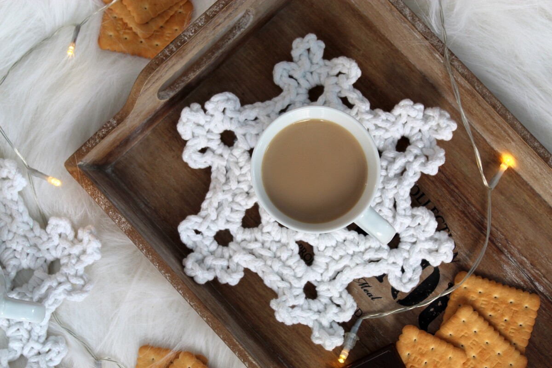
Prompt: Measure the width of the white ceramic mug at [371, 183] from the image. Answer in inches.
Response: around 3.4 inches

Prompt: For a two-finger grasp, how wide is the white crochet snowflake at [332, 246]? Answer in inches.
Response: around 8.0 inches

Prompt: Any idea how far the mug handle at [376, 226] is from the white crochet snowflake at [332, 246]? Answer in inches.
Response: around 2.1 inches

Prompt: real length of the cracker with holes at [497, 307]? Answer in inches.
Response: around 2.6 inches

